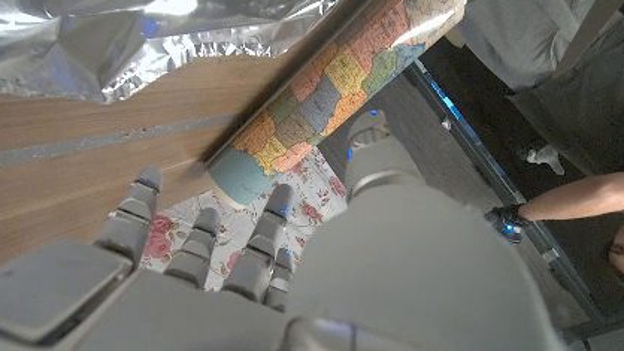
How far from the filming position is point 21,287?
0.052m

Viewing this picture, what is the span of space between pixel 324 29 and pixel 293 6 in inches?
13.05

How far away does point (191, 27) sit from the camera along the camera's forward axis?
21.2 cm

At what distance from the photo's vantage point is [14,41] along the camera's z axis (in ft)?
0.539

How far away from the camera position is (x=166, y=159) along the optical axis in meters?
0.469

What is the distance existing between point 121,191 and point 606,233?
2.114 m

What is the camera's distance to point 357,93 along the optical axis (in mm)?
526

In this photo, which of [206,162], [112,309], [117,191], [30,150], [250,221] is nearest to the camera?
[112,309]

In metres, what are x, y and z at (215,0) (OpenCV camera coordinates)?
(-0.061, -0.098, 0.210)

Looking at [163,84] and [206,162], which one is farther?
[206,162]

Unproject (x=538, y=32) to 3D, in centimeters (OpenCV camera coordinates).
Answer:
(71.2, -41.5, 124.5)

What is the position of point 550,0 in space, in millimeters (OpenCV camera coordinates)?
(708, -480, 1192)

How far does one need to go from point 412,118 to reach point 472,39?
0.564 metres

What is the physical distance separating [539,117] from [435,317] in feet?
5.391

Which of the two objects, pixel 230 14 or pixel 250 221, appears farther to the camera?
pixel 250 221

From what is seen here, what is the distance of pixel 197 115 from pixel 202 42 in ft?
0.740

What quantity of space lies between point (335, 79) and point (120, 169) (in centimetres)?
31.9

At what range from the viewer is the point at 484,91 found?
1.822 metres

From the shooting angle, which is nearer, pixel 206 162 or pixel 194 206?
pixel 206 162

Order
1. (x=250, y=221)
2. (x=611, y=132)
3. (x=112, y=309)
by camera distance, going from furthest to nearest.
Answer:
(x=611, y=132) → (x=250, y=221) → (x=112, y=309)

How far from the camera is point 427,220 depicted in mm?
64

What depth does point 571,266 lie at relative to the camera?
183.9 cm

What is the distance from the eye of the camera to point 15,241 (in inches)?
13.31
